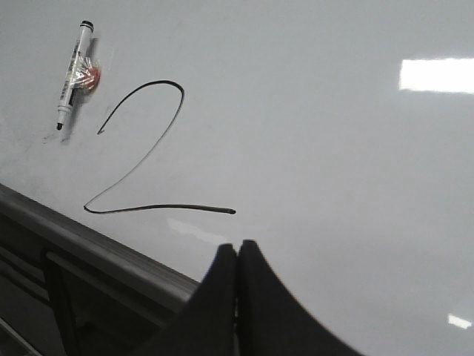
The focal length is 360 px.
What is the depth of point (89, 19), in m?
0.459
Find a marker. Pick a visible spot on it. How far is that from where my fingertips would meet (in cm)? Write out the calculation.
Where the fingertips would meet: at (242, 268), depth: about 11.7 cm
Marker: at (68, 94), depth: about 40.9 cm
Forward = object depth - fingertip depth = 40.9 - 11.7 = 29.2 cm
Right of the fingertips: about -19.3 cm
Down from the fingertips: about -11.6 cm
Distance = sqrt(forward^2 + right^2 + down^2) = sqrt(29.2^2 + (-19.3)^2 + (-11.6)^2) = 36.9 cm
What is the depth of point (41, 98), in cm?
46.3
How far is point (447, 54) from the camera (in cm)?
26.2
